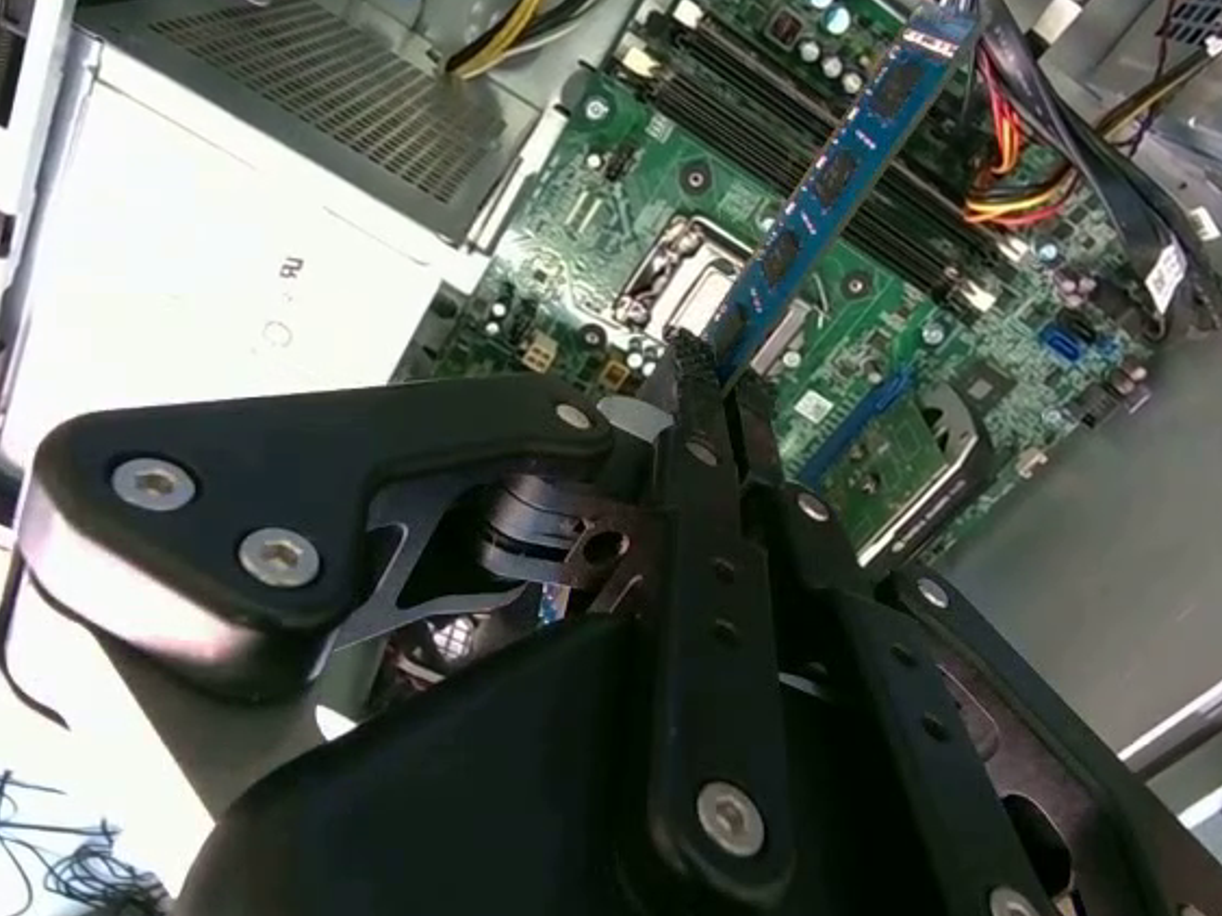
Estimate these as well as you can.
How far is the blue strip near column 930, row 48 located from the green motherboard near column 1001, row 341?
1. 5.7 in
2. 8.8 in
2
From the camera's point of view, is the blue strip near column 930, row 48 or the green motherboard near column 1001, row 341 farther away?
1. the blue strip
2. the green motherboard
2
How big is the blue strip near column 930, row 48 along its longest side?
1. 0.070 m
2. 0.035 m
1
